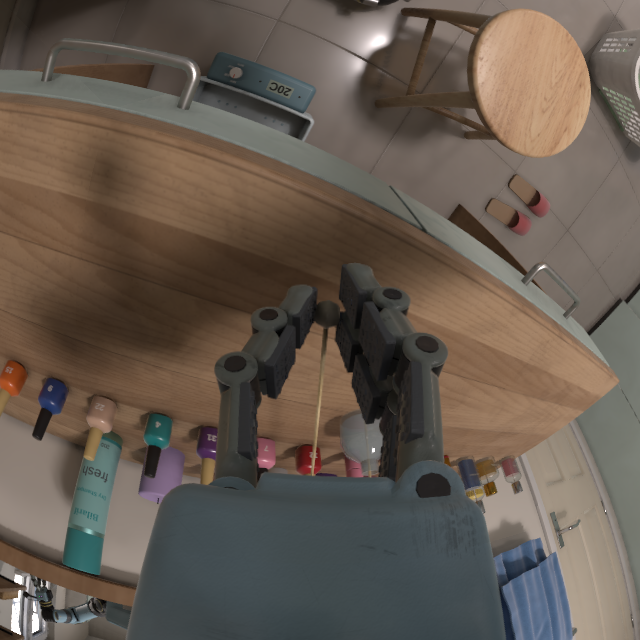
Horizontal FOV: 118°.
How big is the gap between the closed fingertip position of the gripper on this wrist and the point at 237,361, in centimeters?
5.8

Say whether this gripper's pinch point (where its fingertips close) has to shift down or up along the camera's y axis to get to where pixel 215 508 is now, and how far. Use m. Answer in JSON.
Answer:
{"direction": "down", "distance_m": 0.038}

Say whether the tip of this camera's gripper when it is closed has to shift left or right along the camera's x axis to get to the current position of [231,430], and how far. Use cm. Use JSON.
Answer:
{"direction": "left", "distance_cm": 2.8}

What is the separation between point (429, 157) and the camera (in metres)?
0.844

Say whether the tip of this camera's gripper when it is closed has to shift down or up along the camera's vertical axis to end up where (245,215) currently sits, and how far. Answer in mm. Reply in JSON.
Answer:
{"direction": "up", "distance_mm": 53}

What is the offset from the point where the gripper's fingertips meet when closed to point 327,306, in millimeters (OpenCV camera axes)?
(0, -2, -1)

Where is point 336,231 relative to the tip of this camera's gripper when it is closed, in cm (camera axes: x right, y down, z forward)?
(0.6, -4.6, 2.4)

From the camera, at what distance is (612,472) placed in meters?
1.052

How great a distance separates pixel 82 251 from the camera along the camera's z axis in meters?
0.158

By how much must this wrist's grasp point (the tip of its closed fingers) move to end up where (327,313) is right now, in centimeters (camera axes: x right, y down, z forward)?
(0.0, 0.1, -0.2)

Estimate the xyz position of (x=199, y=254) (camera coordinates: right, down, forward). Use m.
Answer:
(-0.071, -0.039, 0.172)

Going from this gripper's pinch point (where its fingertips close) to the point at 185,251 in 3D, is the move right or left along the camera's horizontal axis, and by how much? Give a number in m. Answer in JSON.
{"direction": "left", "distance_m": 0.083}

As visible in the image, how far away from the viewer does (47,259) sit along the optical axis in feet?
0.512

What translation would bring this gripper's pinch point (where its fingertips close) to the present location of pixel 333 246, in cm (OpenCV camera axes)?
(0.4, -3.9, 3.1)

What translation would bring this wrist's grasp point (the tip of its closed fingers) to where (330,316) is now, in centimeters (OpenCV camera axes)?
(0.1, 0.2, -0.1)

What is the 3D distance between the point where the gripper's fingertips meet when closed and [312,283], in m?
0.052

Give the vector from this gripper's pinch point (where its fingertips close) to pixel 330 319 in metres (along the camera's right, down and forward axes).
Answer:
(0.001, 0.004, -0.001)
